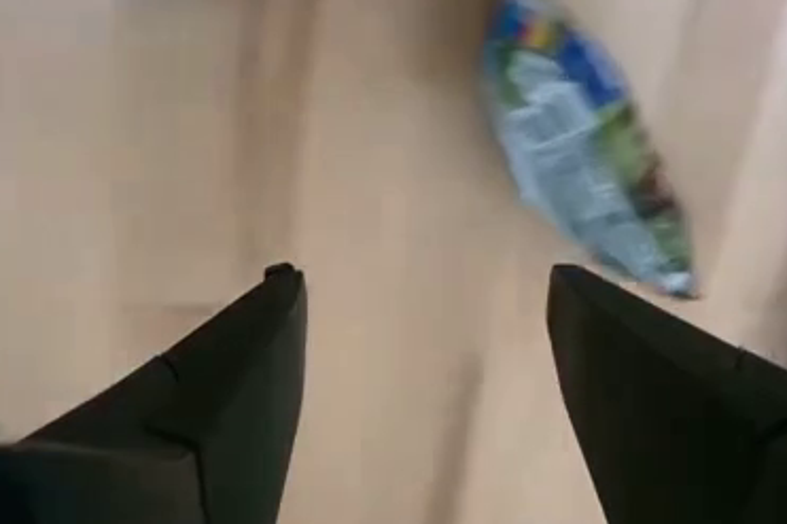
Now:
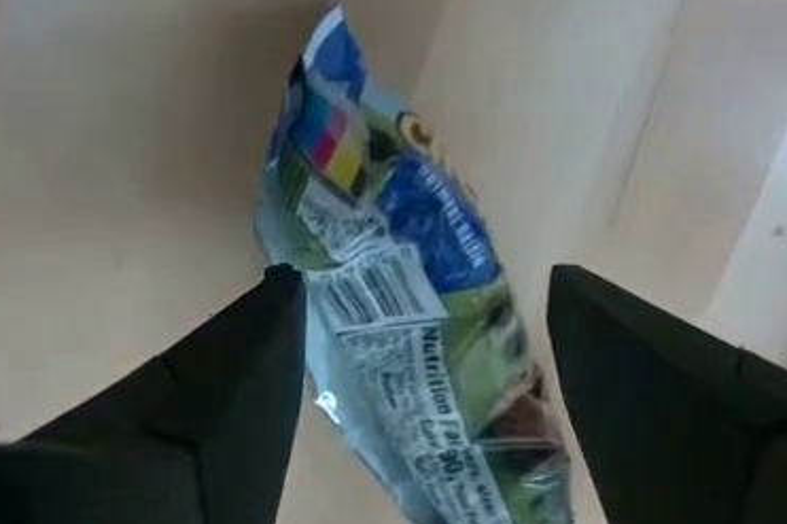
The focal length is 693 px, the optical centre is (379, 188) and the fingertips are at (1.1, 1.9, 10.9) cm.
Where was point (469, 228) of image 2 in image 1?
[613, 70]
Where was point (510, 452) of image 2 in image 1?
[646, 205]
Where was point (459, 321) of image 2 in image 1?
[606, 125]
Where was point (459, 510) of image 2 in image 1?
[620, 246]
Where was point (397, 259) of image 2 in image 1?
[566, 95]
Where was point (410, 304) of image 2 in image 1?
[576, 122]
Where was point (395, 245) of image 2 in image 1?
[567, 85]
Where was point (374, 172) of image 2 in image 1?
[557, 42]
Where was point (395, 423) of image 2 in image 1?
[573, 201]
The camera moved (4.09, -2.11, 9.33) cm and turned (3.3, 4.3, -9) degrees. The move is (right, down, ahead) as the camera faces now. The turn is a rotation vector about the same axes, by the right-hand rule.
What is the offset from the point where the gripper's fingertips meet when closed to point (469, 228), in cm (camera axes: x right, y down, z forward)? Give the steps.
Same point in image 1: (613, 70)
Lens distortion: small
With the camera's turn undone = (613, 70) rotated by (-3.3, -4.3, 9) degrees = (567, 146)
Shift in x = 567 - 469 = 98 px
Pixels from centre = 567 - 379 = 188 px
Depth = (focal length * move right - pixels from centre * move ahead) / shift = (693 * 4.09 - 188 * 9.33) / 98 = (2834.37 - 1754.04) / 98 = 1080.33 / 98 = 11.0 cm
Right of the camera = (x - centre x) * depth / focal length = (469 - 379) * 11.0 / 693 = 1.4 cm
Down from the camera = (y - centre y) * depth / focal length = (228 - 188) * 11.0 / 693 = 0.6 cm
From the fingertips = (right, down, depth) - fingertips = (1.4, 0.6, 11.0) - (1.1, 1.9, 10.9) = (0.3, -1.3, 0.1) cm
Between the fingers? maybe
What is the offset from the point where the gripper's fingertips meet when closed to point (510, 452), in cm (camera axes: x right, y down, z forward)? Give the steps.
Same point in image 1: (646, 205)
Lens distortion: small
With the camera's turn undone = (646, 205) rotated by (-3.3, -4.3, 9) degrees = (580, 281)
Shift in y = 281 - 452 = -171 px
Pixels from centre = 281 - 188 = 93 px
Depth = (focal length * move down - pixels from centre * move ahead) / shift = (693 * (-2.11) - 93 * 9.33) / (-171) = (-1462.23 - 867.69) / (-171) = -2329.92 / (-171) = 13.6 cm
Right of the camera = (x - centre x) * depth / focal length = (510 - 379) * 13.6 / 693 = 2.6 cm
Down from the camera = (y - centre y) * depth / focal length = (452 - 188) * 13.6 / 693 = 5.2 cm
From the fingertips = (right, down, depth) - fingertips = (2.6, 5.2, 13.6) - (1.1, 1.9, 10.9) = (1.5, 3.3, 2.7) cm
Between the fingers? no
